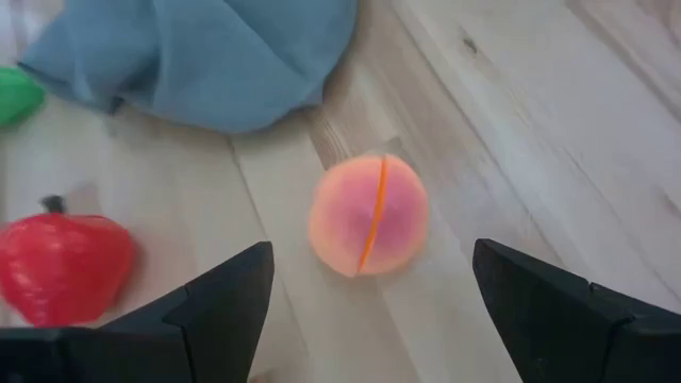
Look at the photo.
Input: tcp to the peach-coloured toy fruit along the approach axis, how far
A rough figure will do.
Output: 2 centimetres.
